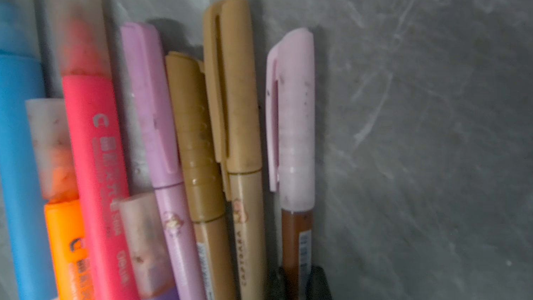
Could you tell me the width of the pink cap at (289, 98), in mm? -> approximately 18 mm
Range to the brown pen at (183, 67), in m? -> approximately 0.083 m
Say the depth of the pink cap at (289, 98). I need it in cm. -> approximately 8.0 cm
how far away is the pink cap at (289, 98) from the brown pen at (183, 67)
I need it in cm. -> approximately 3.9 cm
